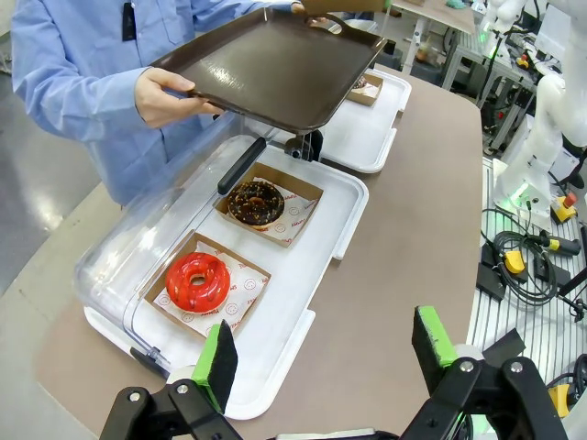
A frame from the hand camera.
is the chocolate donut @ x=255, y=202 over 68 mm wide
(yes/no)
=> yes
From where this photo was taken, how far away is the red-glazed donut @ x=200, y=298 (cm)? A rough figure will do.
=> 42 cm.
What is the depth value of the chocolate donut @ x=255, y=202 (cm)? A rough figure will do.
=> Roughly 54 cm from the viewpoint.
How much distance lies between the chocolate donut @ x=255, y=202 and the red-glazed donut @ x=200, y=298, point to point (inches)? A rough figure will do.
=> About 8 in apart.
